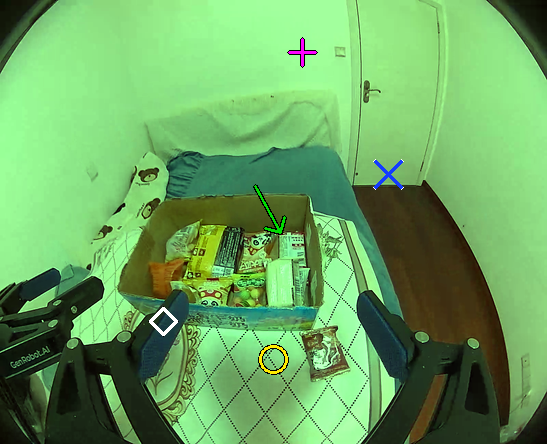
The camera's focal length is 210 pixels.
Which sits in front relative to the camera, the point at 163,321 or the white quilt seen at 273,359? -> The point at 163,321 is closest.
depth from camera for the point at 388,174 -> Looks like 1.718 m.
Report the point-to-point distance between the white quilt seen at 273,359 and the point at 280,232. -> About 0.262 m apart.
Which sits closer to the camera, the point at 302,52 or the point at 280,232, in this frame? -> Going with the point at 280,232.
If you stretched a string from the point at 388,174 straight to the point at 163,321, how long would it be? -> I'd say 2.081 m.
